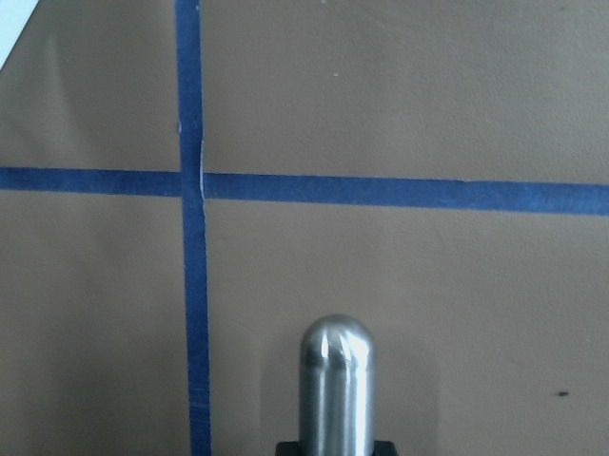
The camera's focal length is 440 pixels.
Operator: Need depth of the surface at <223, 433> from the camera. Use centimeters.
Robot: The surface at <223, 433> sits 18.5 cm from the camera.
Operator: In the actual world, the surface at <149, 213> is how far from the surface at <49, 148> in centimeters?
Robot: Taking depth into account, the surface at <149, 213> and the surface at <49, 148> are 5.0 cm apart.
Operator: depth of the surface at <288, 348>
Use centimeters.
Robot: Measured from the camera, the surface at <288, 348> is 17.2 cm away.
Operator: what depth is the surface at <149, 213> at
Use centimeters.
Robot: Along the camera's viewing axis, the surface at <149, 213> is 17.5 cm out.
Operator: is the camera less than 25 cm away from the surface at <126, 336>
(yes/no)
Robot: yes
Operator: Estimate how far from the lens the surface at <45, 238> is. Use centimeters.
Robot: The surface at <45, 238> lies at roughly 18.8 cm from the camera.
Operator: What is the depth value of the surface at <49, 148> in centimeters?
Robot: In this image, the depth of the surface at <49, 148> is roughly 18.0 cm.
